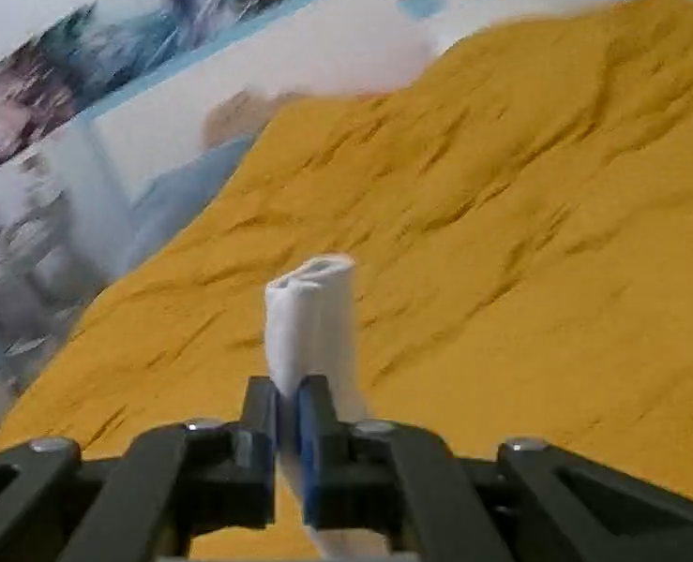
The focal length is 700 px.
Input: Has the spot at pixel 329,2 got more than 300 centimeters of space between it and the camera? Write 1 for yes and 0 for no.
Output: 0
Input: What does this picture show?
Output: A dark gripper holds a piece of white folded cloth in front of a wrinkled mustard-yellow cover, with a blurry background at the upper left.
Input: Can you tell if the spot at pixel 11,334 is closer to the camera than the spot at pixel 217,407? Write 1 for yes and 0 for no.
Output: 0
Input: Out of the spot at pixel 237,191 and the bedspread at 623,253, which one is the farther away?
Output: spot at pixel 237,191
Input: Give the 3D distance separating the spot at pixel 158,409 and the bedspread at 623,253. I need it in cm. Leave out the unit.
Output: 73
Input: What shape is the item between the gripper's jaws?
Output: It is a tall, narrow strip with a folded top.
